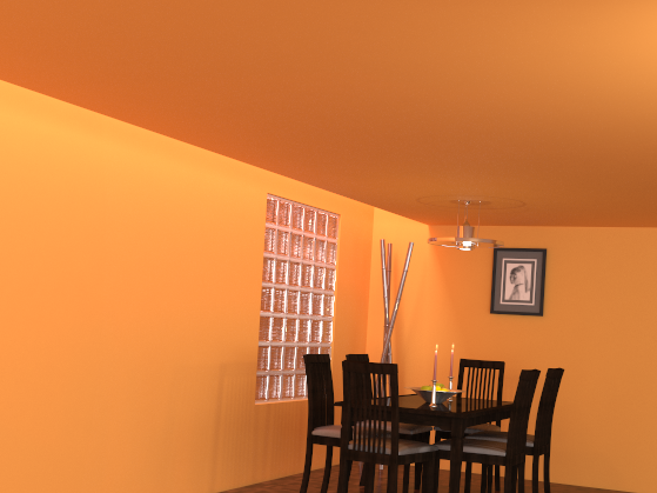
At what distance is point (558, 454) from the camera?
696cm

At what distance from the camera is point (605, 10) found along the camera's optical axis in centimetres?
245

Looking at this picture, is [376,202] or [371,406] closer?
[371,406]

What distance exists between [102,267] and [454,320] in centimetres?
329

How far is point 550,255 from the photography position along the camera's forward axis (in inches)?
280

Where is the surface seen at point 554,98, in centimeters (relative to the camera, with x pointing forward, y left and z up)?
(336, -71, 46)

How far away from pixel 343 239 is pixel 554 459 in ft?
6.71

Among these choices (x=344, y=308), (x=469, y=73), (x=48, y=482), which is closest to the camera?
(x=469, y=73)

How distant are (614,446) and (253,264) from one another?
8.91ft

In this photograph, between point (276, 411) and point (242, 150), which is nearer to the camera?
point (242, 150)

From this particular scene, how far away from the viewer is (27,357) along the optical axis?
4239 millimetres

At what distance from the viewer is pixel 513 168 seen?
188 inches

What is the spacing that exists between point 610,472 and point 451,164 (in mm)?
3050

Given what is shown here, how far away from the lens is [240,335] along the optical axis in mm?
5879

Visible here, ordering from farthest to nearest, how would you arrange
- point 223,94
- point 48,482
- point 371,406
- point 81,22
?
point 371,406 → point 48,482 → point 223,94 → point 81,22

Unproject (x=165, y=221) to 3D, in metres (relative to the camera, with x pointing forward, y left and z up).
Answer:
(5.16, 0.81, 0.12)

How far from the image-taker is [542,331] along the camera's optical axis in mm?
7086

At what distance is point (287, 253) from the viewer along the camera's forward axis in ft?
21.1

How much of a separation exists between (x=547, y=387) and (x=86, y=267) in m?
2.55

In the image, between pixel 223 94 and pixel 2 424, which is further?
pixel 2 424

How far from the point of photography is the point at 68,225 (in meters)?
4.48

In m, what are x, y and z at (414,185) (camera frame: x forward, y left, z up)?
(5.49, -0.45, 0.32)

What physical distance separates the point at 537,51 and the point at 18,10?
1.36 meters
